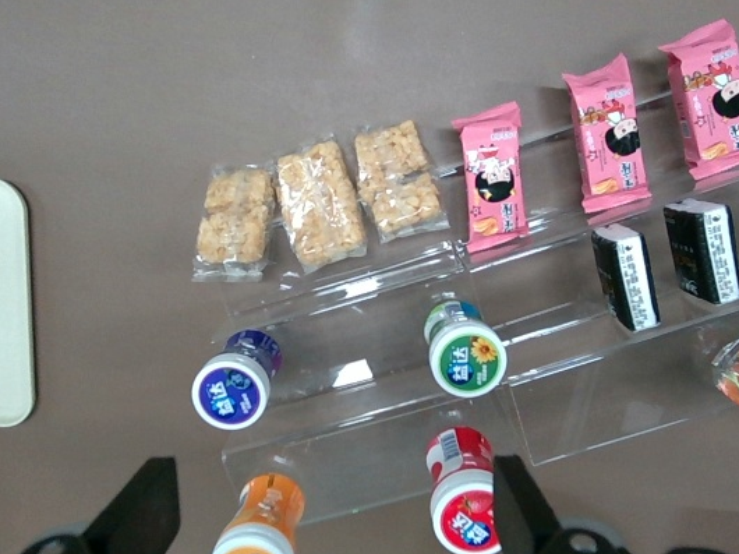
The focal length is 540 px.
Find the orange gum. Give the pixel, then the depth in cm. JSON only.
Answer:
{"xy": [254, 553], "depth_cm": 34.8}

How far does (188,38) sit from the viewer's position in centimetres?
50.9

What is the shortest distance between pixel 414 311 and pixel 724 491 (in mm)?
400

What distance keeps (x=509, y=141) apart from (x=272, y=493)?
0.343 meters

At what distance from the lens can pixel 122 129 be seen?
526 millimetres

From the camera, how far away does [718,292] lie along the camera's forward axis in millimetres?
401

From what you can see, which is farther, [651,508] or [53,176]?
[651,508]

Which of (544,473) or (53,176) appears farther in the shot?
(544,473)

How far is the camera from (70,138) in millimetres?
529

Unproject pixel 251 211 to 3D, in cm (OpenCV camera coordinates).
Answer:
(-10.9, -6.1, 49.7)

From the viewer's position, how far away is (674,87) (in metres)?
0.466

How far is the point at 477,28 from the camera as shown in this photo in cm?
50.0

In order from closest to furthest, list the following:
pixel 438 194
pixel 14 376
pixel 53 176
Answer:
1. pixel 438 194
2. pixel 53 176
3. pixel 14 376

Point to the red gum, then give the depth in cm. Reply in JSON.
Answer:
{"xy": [466, 507], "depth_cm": 34.2}

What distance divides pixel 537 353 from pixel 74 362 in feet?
1.606

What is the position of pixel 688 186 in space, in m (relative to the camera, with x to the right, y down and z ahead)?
(0.291, -0.083, 0.484)

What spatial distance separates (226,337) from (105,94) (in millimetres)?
267

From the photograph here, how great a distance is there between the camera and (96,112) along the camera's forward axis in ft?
1.720

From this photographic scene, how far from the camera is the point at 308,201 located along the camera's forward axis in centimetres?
50.1
